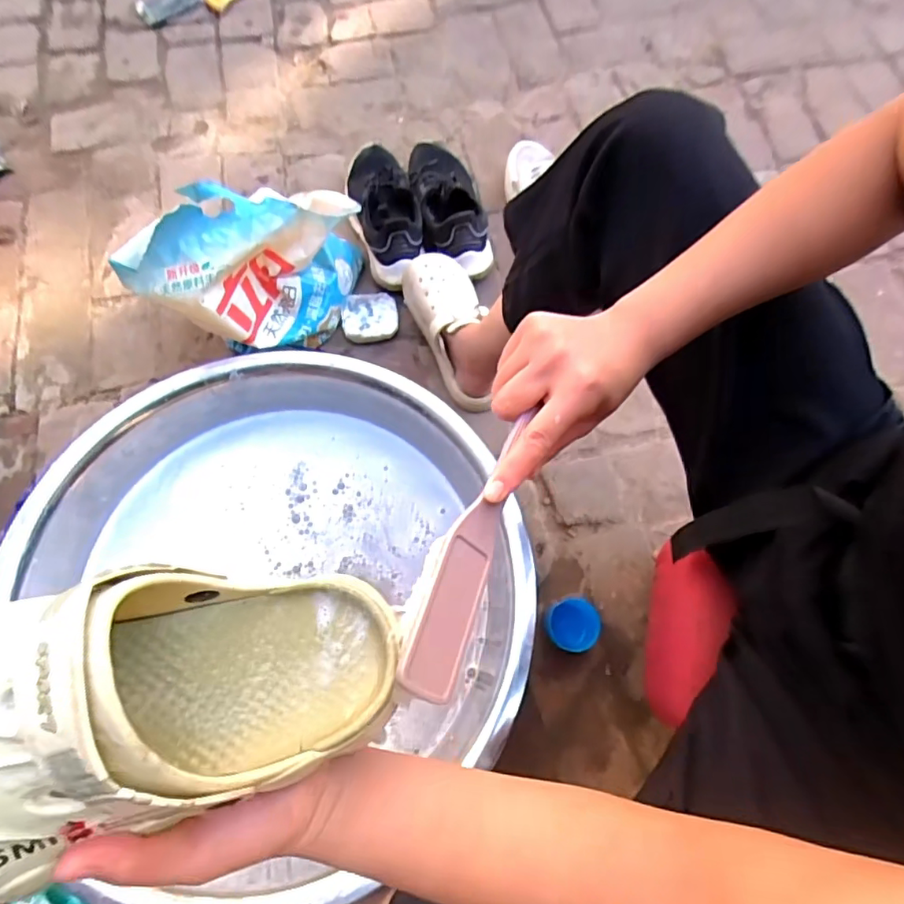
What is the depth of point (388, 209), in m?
0.902
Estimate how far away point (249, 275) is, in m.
0.722
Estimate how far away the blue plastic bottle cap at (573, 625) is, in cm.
72.7
